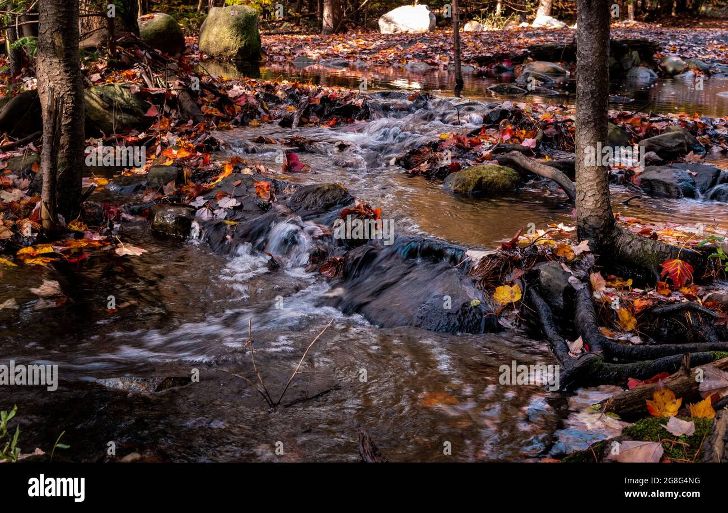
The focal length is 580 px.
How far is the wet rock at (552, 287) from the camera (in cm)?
393.8
